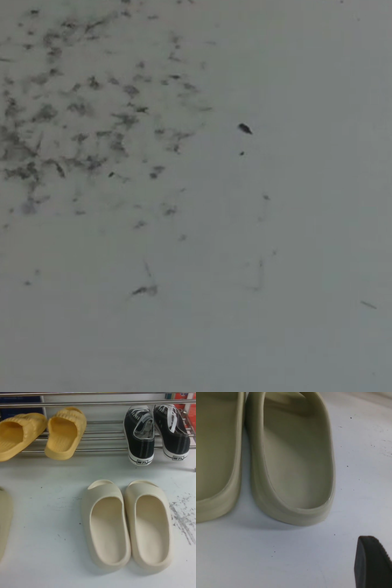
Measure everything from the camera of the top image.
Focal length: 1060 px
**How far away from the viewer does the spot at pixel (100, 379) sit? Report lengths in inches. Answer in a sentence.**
In camera coordinates, the spot at pixel (100, 379) has a depth of 11.2 inches.

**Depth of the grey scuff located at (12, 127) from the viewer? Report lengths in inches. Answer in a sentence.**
The distance between the lens and the grey scuff located at (12, 127) is 14.5 inches.

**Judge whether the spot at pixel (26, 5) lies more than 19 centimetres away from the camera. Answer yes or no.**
yes

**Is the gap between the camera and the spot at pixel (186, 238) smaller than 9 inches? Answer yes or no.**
no

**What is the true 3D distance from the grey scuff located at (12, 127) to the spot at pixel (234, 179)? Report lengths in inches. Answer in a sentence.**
Between the grey scuff located at (12, 127) and the spot at pixel (234, 179), the distance is 3.1 inches.

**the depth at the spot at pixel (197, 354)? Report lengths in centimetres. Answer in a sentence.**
The spot at pixel (197, 354) has a depth from the camera of 28.8 centimetres.

